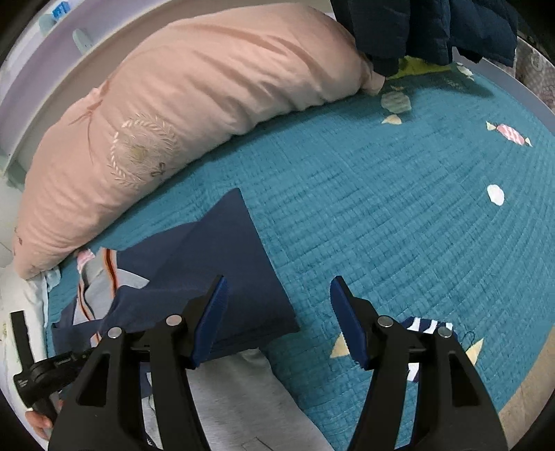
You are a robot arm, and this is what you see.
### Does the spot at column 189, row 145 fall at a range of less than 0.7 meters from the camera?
Yes

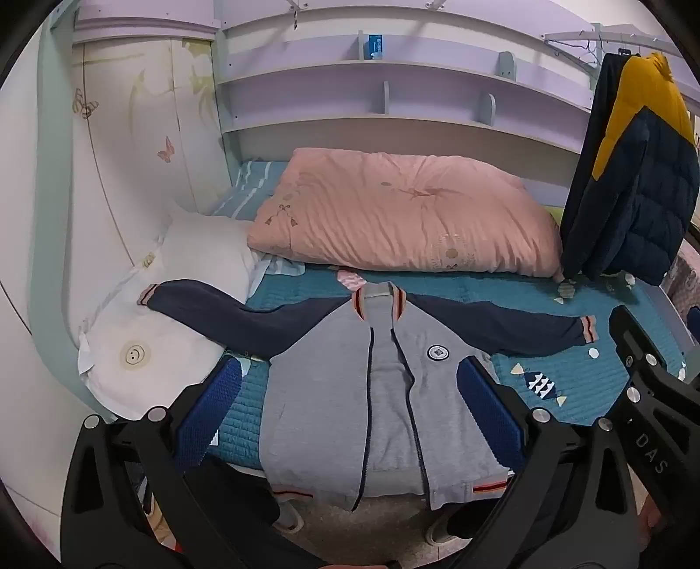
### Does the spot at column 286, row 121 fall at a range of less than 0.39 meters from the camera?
No

